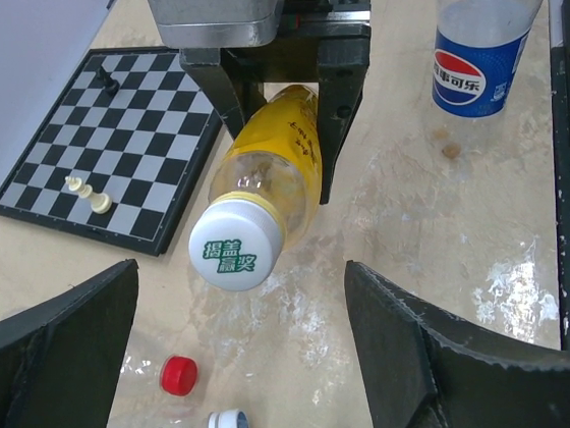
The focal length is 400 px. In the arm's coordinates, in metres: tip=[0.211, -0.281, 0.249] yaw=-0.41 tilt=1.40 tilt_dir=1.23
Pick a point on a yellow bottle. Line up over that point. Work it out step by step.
Yellow bottle: at (266, 188)
Going straight down, the gripper lands at: (240, 272)
Offset right in the image: about 0.013 m
Offset up in the image: about 0.031 m
Image right, in the arm's axes = (cos(yaw), sin(yaw)) = (cos(-0.41), sin(-0.41)) = (0.917, -0.399)
Image up, in the arm's axes = (-sin(yaw), cos(yaw)) = (0.399, 0.917)
Move = offset right * image right + offset up * image up = 0.013 * (0.917, -0.399) + 0.031 * (0.399, 0.917) = (0.024, 0.023) m
Goal = tip + move = (0.211, -0.281) + (0.024, 0.023) = (0.235, -0.258) m
Length of the move = sqrt(0.024^2 + 0.023^2) = 0.033 m
Lined up already (within 0.02 m)? 0.033 >= 0.02, so no
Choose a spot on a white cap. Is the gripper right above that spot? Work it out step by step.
White cap: at (236, 238)
Going straight down, the gripper lands at: (240, 272)
Offset right in the image: about 0.008 m
Offset up in the image: about 0.002 m
Image right, in the arm's axes = (cos(yaw), sin(yaw)) = (cos(-0.41), sin(-0.41)) = (0.917, -0.399)
Image up, in the arm's axes = (-sin(yaw), cos(yaw)) = (0.399, 0.917)
Move = offset right * image right + offset up * image up = 0.008 * (0.917, -0.399) + 0.002 * (0.399, 0.917) = (0.008, -0.001) m
Goal = tip + move = (0.211, -0.281) + (0.008, -0.001) = (0.219, -0.282) m
Length of the move = sqrt(0.008^2 + (-0.001)^2) = 0.008 m
Lined up (within 0.02 m)? 0.008 < 0.02, so yes
